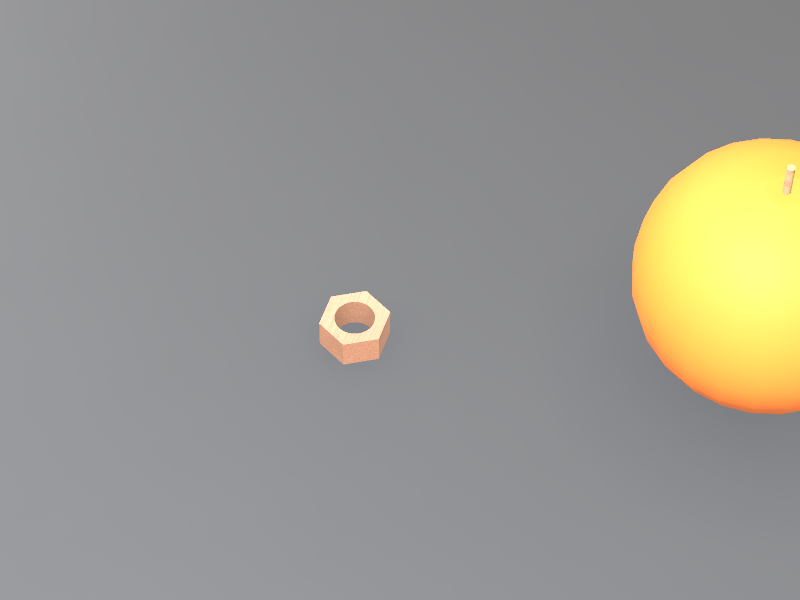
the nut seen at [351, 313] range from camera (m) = 0.786
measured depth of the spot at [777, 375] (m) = 0.724
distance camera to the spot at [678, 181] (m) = 0.743
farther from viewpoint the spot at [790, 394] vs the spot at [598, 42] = spot at [598, 42]
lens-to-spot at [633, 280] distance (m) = 0.751
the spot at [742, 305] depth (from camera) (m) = 0.715
